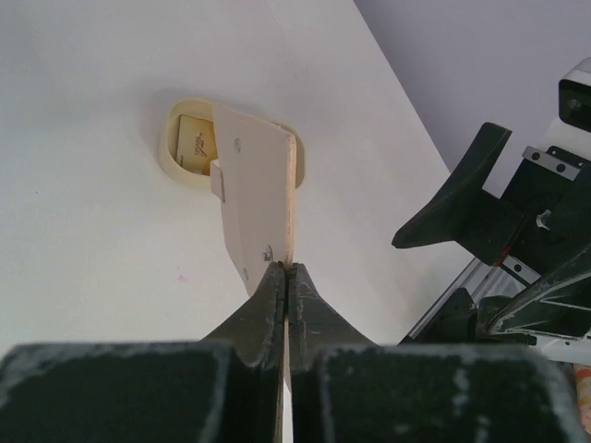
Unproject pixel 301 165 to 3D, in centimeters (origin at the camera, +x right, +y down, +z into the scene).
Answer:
(0.8, -7.9, 56.3)

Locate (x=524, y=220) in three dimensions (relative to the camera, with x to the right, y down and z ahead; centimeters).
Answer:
(17.4, -0.1, 30.0)

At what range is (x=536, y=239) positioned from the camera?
298 millimetres

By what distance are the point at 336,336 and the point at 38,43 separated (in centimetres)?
51.6

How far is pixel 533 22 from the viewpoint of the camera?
0.64 m

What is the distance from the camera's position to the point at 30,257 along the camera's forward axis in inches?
15.11

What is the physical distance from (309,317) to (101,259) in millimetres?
388

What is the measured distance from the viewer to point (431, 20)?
741 millimetres

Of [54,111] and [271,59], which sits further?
[271,59]

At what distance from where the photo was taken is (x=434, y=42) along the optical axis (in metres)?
0.76

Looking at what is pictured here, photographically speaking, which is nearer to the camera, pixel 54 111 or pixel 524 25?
pixel 54 111

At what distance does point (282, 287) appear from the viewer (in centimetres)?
11.7

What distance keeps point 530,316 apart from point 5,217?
1.493ft

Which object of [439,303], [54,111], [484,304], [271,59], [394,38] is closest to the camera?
[54,111]

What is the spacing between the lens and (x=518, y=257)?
31.0 centimetres

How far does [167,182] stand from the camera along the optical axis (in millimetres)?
480

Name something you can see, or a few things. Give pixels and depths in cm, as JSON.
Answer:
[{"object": "card holder", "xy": [259, 199], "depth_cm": 16.1}]

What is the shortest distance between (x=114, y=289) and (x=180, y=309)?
0.07 m
